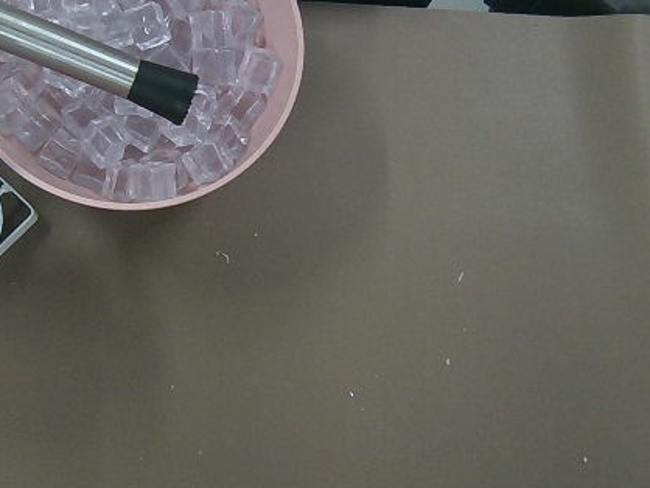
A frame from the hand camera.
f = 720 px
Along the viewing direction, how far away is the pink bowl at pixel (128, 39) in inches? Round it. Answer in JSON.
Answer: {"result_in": 17}
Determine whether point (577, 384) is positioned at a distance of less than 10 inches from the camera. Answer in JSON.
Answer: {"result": false}
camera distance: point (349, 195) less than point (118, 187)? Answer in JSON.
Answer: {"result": false}
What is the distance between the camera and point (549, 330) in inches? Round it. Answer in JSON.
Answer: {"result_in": 20}
